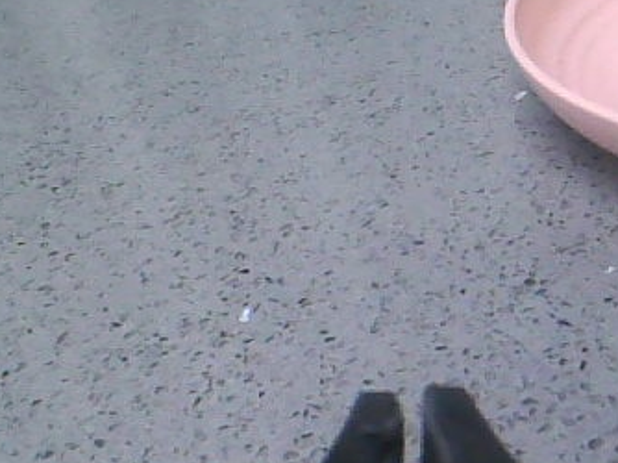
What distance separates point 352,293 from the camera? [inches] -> ~8.7in
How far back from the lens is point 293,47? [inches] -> ~14.3in
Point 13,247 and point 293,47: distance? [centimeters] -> ~14.1cm
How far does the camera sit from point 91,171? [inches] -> ~12.1in
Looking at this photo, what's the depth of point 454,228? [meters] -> ~0.234m
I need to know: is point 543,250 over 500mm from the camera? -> Nope
